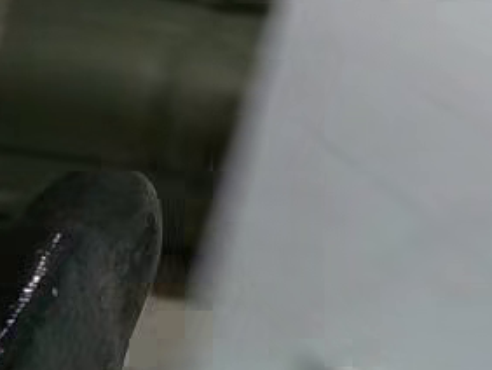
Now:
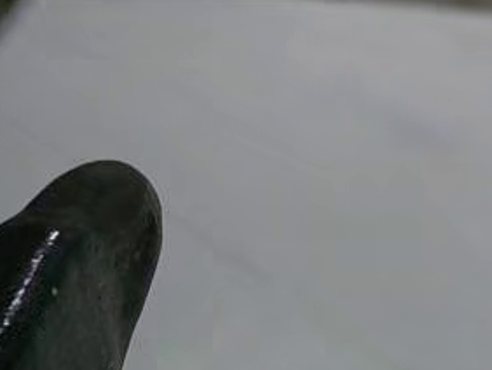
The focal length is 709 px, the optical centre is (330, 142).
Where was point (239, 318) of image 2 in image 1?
out of view
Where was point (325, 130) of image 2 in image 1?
out of view
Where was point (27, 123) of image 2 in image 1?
[318, 47]
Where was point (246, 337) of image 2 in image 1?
out of view
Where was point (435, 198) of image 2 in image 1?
out of view
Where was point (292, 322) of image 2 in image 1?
out of view
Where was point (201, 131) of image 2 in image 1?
[443, 71]
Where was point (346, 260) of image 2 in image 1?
out of view
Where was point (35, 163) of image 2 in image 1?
[333, 75]
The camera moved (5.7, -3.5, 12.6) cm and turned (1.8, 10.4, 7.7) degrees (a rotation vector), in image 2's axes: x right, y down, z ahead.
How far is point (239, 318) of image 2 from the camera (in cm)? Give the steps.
In image 1: out of view, so can't triangulate
Depth ≈ 26.6 cm
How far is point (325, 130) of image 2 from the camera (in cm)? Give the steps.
In image 1: out of view, so can't triangulate
Depth ≈ 45.2 cm
